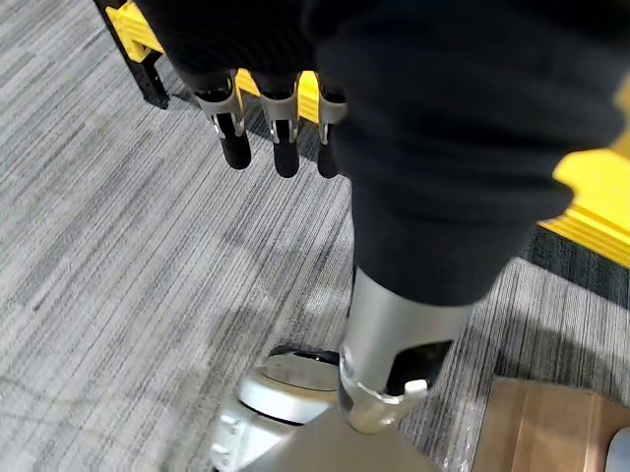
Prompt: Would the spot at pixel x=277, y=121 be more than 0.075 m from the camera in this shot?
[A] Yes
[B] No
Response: [A] Yes

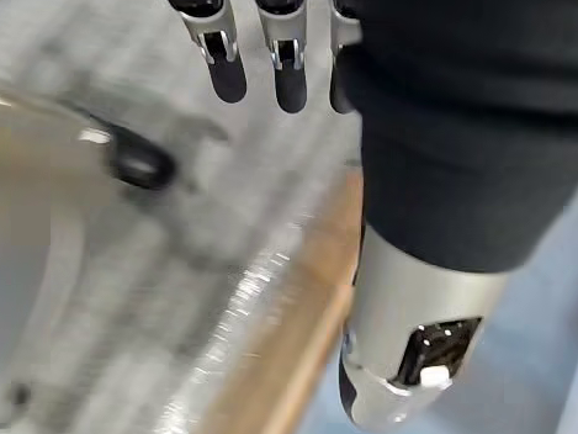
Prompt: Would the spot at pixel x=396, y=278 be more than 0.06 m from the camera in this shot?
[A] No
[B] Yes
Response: [B] Yes

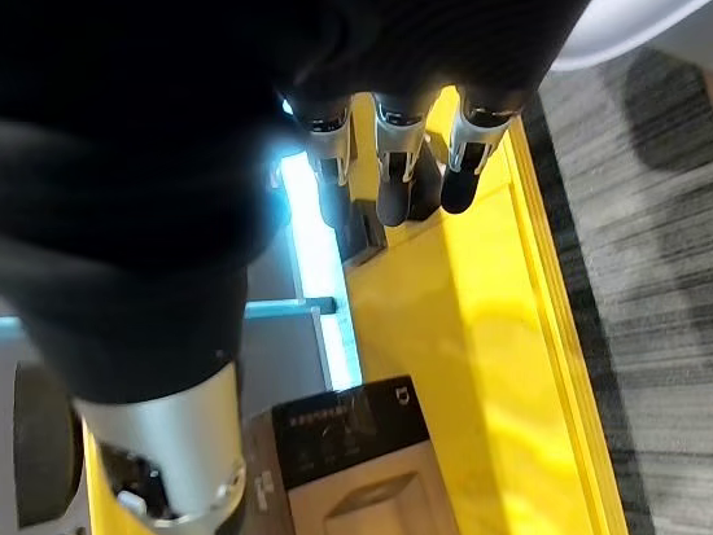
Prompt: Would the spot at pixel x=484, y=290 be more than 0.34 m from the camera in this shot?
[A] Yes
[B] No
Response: [A] Yes

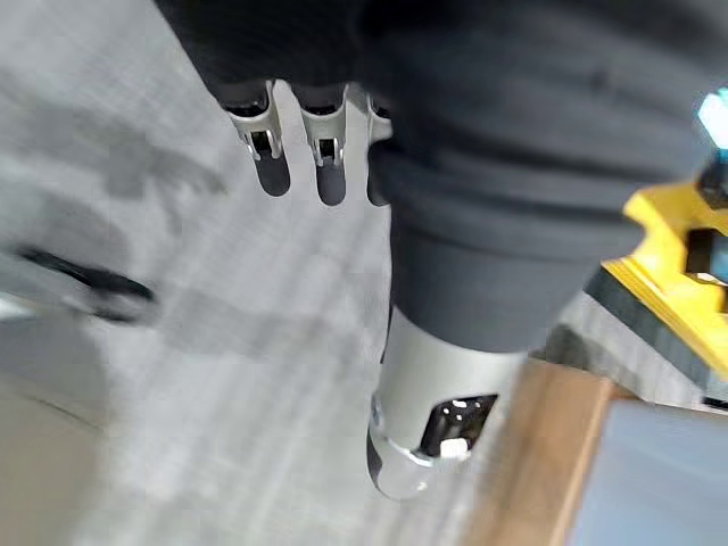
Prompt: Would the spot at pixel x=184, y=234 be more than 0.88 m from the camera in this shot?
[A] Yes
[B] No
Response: [B] No

